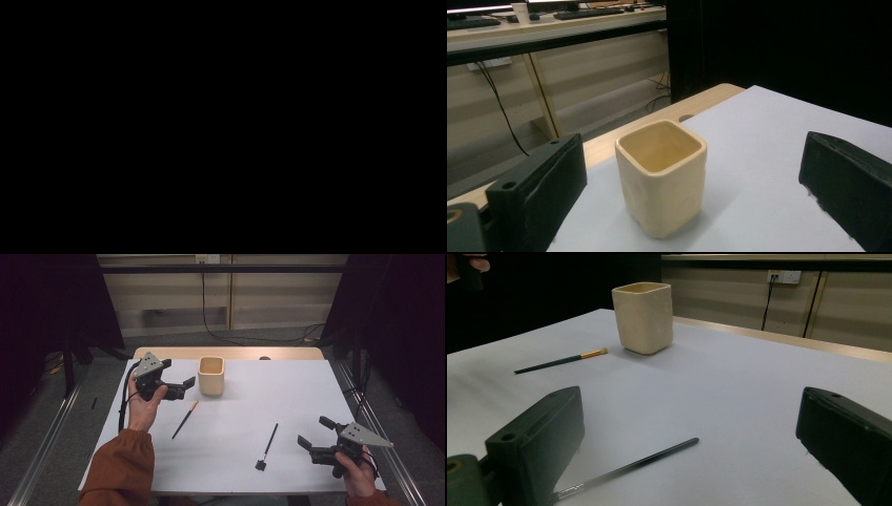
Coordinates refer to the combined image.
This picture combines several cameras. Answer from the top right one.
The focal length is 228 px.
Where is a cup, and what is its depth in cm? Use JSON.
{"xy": [662, 175], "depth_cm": 20.6}
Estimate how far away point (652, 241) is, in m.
0.263
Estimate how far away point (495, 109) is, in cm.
113.4
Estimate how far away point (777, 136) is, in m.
0.435
